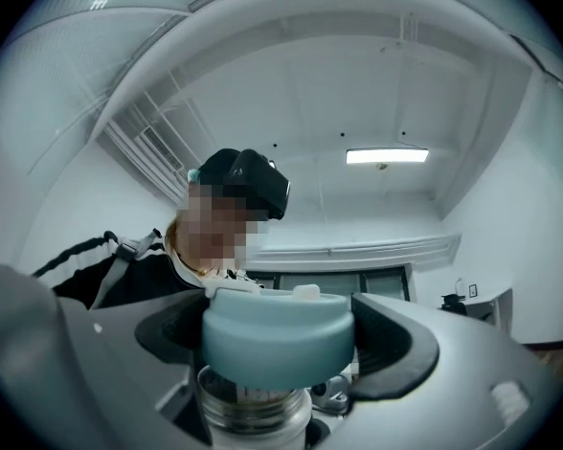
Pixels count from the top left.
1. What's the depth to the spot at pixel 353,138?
189 cm
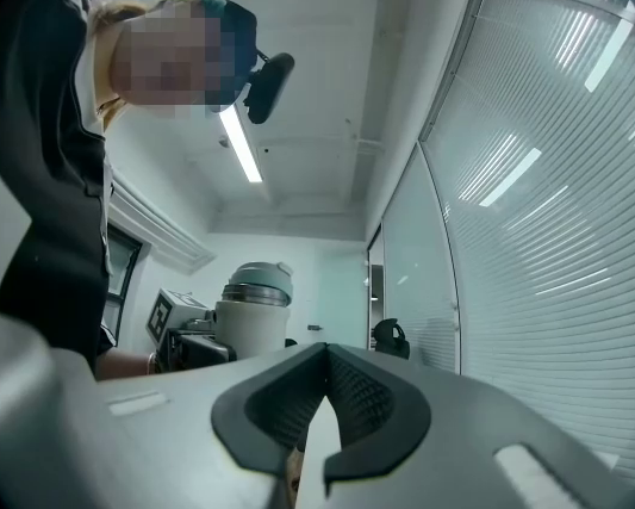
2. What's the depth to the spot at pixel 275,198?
343 cm
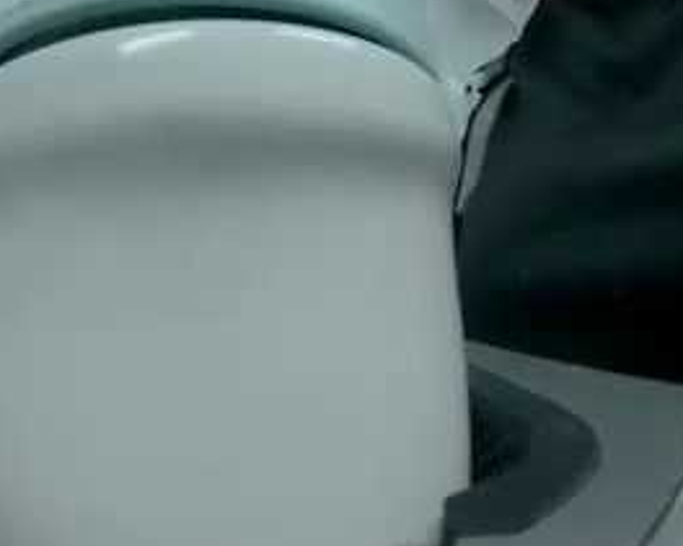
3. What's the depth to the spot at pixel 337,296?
6 cm
